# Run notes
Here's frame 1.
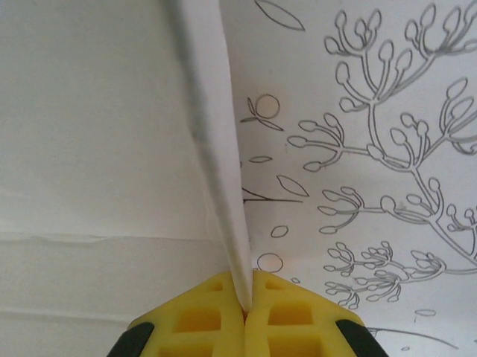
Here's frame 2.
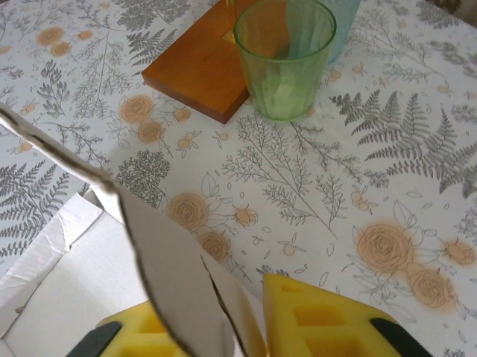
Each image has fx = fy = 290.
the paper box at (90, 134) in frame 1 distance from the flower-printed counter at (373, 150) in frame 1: 87 mm
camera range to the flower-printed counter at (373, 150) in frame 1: 83 mm
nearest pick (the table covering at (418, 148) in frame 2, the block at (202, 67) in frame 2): the table covering
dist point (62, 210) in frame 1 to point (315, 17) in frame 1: 107 mm
